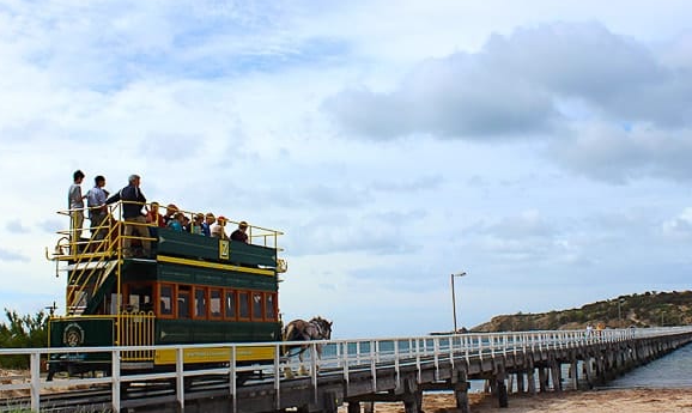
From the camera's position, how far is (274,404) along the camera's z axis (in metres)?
16.1

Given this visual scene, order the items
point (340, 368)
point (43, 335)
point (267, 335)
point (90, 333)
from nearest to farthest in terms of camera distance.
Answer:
1. point (90, 333)
2. point (267, 335)
3. point (340, 368)
4. point (43, 335)

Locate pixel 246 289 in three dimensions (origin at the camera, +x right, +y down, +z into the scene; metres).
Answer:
(-2.32, 1.92, 18.67)

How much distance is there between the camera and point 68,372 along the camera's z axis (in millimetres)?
14556

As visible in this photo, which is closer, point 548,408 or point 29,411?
point 29,411

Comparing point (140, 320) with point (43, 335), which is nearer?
point (140, 320)

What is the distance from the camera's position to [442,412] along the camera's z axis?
2727 centimetres

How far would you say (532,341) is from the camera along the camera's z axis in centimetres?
3547

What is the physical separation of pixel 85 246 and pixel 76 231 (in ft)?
1.24

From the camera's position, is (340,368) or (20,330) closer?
(340,368)

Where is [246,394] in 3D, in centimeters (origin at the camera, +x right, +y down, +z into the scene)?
(-190, 357, 1522)

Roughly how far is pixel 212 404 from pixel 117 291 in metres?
2.86

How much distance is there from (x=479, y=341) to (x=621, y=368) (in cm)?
2995

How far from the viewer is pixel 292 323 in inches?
1130

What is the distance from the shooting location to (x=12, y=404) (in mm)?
12948

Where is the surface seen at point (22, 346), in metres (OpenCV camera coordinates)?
(-11.44, 4.95, 28.20)

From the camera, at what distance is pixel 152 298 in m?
15.7

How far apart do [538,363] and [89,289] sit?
25.1 m

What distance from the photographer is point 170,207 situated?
1712cm

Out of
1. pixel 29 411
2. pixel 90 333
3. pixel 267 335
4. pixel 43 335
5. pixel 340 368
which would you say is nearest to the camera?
pixel 29 411

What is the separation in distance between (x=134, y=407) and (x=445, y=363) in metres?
14.5

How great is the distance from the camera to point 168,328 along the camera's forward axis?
15.7 m

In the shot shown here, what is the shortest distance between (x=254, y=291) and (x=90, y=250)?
437cm
